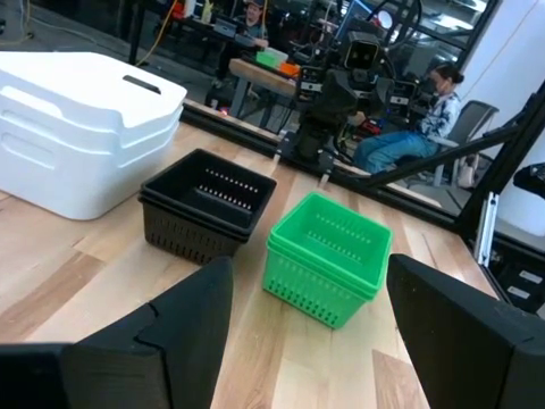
Q: More than 3.6 centimetres between the camera and the surface at <182, 289>? (yes/no)
A: Yes
Q: How much more depth does the surface at <87, 46> have than the surface at <486, 258>? A rough figure will do. Write numbers in words.
A: Three hundred seven centimetres
Q: Kindly provide the distance between the surface at <237, 168> and the surface at <260, 337>. A rough figure will do. Write numbers in words.
A: Twenty-three centimetres
Q: depth from camera for the surface at <131, 199>
A rough figure will do. Write numbers in words.
A: Forty-five centimetres
Q: Let me know the depth of the surface at <56, 42>. A rough figure will do. Write numbers in words.
A: Three hundred forty-eight centimetres
Q: Between the surface at <237, 168> and the surface at <260, 337>, which is further from where the shot was taken?
A: The surface at <237, 168>
Q: Measure the straight-line distance from the surface at <56, 42> to the surface at <182, 289>. A rough figure will do. Write numbers in words.
A: Four hundred twenty-five centimetres
